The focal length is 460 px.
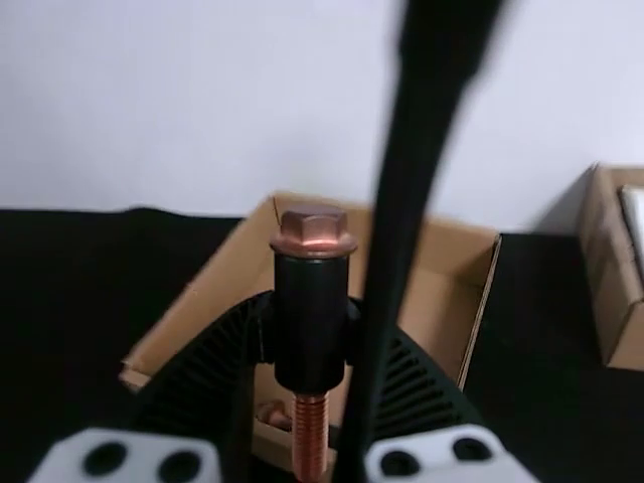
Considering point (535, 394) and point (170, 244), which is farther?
point (170, 244)

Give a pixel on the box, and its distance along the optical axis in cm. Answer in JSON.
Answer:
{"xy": [444, 266], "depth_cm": 30.0}

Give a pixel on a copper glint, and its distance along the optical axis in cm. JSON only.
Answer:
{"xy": [272, 412], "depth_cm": 24.5}

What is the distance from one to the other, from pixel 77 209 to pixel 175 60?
0.195 meters

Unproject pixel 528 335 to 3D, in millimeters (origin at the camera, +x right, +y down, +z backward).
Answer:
(122, 59, -265)

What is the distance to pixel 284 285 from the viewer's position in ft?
0.363

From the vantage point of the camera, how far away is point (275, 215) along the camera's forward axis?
33.6 centimetres

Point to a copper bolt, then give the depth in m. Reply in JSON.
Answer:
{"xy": [314, 232], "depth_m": 0.108}

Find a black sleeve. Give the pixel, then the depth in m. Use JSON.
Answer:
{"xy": [310, 313], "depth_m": 0.111}

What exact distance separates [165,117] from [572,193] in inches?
11.27

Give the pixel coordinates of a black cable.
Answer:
(417, 171)

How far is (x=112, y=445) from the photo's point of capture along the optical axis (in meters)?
0.075

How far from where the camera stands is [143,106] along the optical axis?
331mm

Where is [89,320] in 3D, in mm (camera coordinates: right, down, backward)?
(-160, 61, -322)

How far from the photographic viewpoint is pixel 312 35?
0.274 m

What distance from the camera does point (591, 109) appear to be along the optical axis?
0.870 feet

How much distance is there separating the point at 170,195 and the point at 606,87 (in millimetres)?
316

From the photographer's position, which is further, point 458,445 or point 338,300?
point 338,300

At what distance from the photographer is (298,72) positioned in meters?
0.291

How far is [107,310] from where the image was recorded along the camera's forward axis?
327 millimetres

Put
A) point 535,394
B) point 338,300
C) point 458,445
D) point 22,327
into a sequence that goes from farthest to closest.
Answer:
point 22,327
point 535,394
point 338,300
point 458,445

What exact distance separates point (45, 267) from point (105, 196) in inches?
2.93
